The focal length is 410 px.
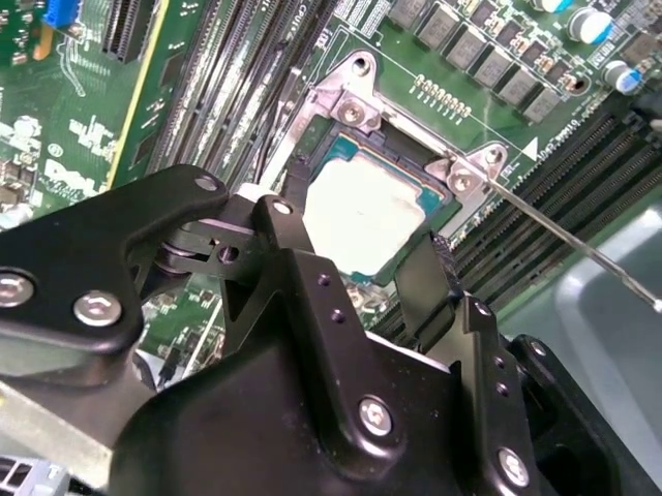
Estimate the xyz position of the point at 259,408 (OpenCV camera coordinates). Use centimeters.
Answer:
(-1.1, 2.4, 6.1)

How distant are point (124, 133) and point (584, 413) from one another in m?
0.139

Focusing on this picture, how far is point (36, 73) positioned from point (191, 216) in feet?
0.315

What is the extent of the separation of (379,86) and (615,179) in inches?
3.53

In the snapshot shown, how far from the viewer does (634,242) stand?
0.157 m

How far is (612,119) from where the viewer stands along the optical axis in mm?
130

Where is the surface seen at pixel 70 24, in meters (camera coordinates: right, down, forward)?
(-0.082, -0.070, 0.129)

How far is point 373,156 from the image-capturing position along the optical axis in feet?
0.470

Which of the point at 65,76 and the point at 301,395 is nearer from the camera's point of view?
the point at 301,395

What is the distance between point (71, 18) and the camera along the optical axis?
12.5cm

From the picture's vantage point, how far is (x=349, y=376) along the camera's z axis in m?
0.066

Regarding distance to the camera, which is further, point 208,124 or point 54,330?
point 208,124

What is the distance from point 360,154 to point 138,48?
0.258 feet

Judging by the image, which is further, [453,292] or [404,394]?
[453,292]

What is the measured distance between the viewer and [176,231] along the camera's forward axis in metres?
0.097

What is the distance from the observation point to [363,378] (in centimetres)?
6.7

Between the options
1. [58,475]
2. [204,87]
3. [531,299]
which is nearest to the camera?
[204,87]

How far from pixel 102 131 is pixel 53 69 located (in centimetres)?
2.4

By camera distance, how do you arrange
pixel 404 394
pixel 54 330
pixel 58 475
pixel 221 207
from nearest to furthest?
pixel 54 330 → pixel 404 394 → pixel 221 207 → pixel 58 475

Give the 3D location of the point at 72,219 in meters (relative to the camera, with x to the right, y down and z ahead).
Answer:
(-0.047, -0.005, 0.074)

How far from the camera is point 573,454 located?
9.2 cm

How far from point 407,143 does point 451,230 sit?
0.138 ft

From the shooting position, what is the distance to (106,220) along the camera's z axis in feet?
0.255
